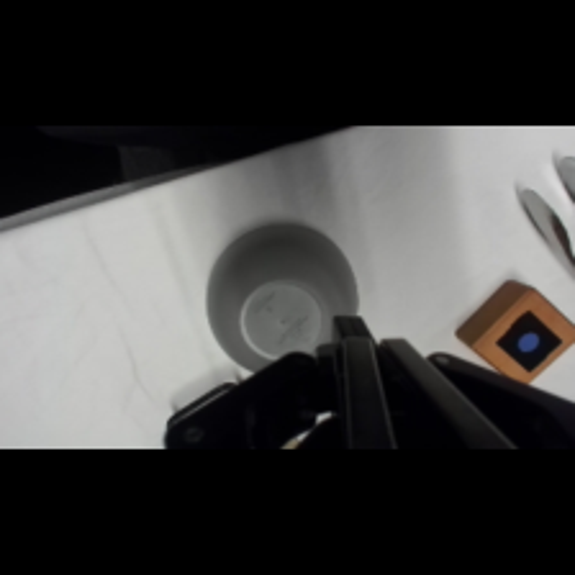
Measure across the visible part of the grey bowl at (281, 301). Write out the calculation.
Real span ≈ 16.0 cm
Opposite edges: (211, 328), (346, 260)
Apparent span = sqrt((346 - 211)^2 + (328 - 260)^2) = 151 px
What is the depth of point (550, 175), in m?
0.33
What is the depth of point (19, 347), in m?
0.37
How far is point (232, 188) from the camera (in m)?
0.33
